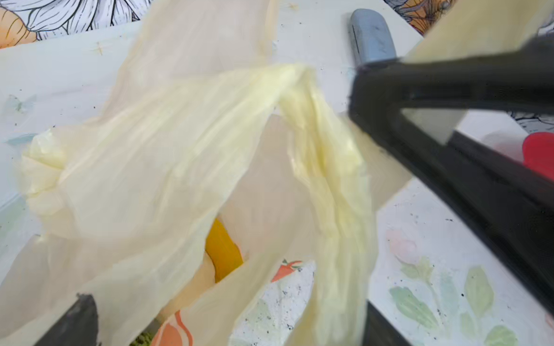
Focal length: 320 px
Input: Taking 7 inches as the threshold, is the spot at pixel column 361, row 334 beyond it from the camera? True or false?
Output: false
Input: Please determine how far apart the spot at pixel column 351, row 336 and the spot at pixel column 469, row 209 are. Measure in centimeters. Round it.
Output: The distance is about 4 centimeters.
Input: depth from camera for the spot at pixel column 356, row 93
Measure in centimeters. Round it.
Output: It's roughly 10 centimeters from the lens.
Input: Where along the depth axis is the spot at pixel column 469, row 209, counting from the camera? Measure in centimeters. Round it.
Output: Roughly 9 centimeters from the viewpoint.
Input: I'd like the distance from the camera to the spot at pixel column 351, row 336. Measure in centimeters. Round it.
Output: The camera is 9 centimeters from the spot at pixel column 351, row 336.
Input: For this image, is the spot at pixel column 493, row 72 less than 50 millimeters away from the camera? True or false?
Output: false
